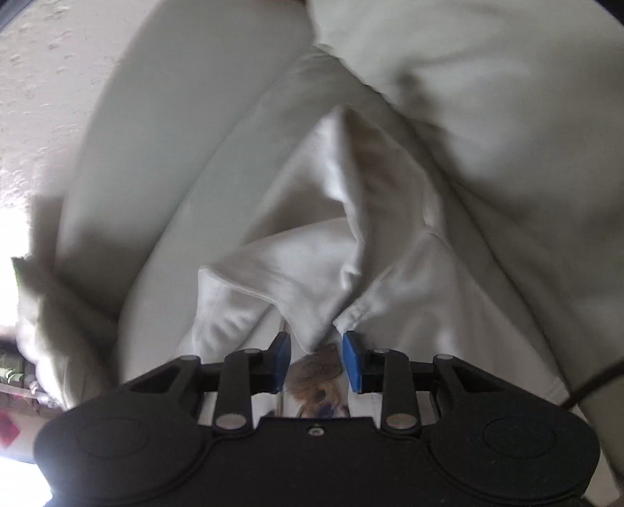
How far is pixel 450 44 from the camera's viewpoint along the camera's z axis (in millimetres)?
121

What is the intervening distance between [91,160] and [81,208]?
0.14m

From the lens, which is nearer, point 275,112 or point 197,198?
point 275,112

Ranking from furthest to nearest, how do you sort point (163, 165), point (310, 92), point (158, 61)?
point (163, 165), point (158, 61), point (310, 92)

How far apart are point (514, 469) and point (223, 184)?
0.38 metres

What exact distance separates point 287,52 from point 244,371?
419 mm

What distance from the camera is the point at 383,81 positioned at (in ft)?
0.66

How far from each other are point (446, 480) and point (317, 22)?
0.43 meters

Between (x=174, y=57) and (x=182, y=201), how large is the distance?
0.884ft

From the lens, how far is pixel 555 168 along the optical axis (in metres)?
0.09

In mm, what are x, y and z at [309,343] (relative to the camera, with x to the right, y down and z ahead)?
(-5, 39, 153)

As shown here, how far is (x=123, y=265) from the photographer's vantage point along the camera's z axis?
2.009 feet

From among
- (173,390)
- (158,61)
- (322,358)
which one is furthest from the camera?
(158,61)

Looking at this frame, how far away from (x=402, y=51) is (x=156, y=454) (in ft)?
0.82

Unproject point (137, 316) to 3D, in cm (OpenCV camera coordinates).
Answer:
(-39.0, 9.8, 53.2)

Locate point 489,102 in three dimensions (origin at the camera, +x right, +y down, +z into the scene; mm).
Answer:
(89, -88, 113)

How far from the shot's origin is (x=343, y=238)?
0.525ft

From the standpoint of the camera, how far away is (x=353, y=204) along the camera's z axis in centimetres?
16.2

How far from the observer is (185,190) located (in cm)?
47.7

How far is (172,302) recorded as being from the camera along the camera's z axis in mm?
389

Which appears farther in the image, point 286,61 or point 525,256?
point 286,61

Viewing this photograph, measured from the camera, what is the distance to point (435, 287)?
130mm

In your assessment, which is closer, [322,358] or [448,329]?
[448,329]
